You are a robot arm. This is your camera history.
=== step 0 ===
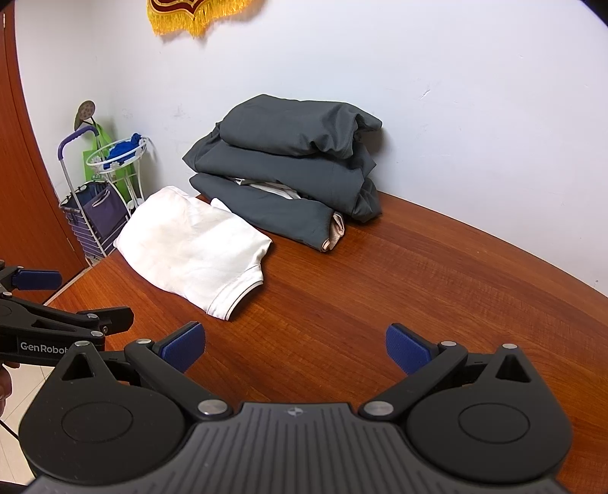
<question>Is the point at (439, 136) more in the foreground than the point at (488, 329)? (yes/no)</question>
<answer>No</answer>
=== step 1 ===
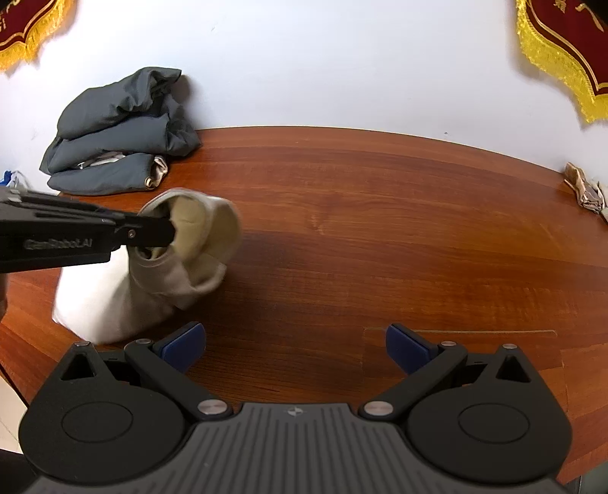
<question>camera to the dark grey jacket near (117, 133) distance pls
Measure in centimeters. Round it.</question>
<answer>45 cm</answer>
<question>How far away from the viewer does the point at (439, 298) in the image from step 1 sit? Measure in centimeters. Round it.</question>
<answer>31 cm</answer>
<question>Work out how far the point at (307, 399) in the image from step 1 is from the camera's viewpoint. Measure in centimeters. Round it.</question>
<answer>24 cm</answer>
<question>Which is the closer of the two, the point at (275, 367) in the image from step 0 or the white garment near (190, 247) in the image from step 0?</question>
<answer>The point at (275, 367) in the image from step 0</answer>
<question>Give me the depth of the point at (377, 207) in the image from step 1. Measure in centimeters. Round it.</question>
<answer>41 cm</answer>
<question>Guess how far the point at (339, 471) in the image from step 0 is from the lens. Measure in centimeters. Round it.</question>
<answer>4 cm</answer>
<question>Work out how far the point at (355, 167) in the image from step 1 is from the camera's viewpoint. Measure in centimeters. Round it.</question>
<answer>49 cm</answer>
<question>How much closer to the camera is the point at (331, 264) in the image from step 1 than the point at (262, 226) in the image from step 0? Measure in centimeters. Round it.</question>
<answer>17 cm</answer>
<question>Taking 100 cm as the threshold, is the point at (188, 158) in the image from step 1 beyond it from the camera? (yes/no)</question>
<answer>No</answer>
